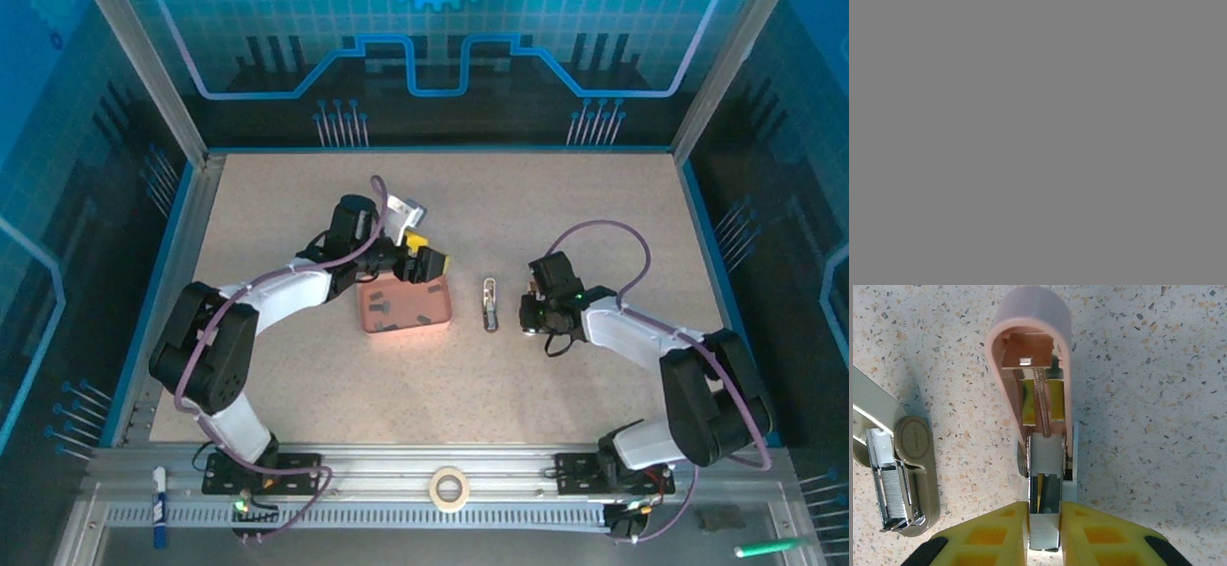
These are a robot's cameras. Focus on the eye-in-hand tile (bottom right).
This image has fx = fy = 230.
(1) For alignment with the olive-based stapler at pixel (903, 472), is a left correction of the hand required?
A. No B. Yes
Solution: B
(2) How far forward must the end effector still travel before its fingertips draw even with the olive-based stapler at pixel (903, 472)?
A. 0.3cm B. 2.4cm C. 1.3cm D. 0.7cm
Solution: B
